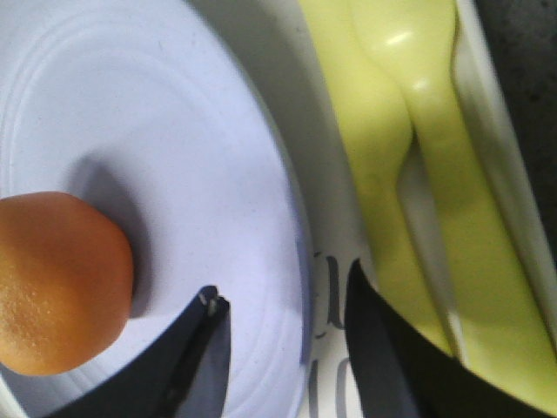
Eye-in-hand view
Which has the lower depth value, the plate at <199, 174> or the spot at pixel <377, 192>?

the spot at pixel <377, 192>

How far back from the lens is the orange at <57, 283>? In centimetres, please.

about 15.6 cm

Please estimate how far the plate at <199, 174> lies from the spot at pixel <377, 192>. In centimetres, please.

about 7.5 cm

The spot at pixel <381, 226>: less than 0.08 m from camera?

no

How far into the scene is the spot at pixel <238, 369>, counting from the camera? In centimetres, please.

about 17.7 cm

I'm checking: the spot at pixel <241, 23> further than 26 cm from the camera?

no

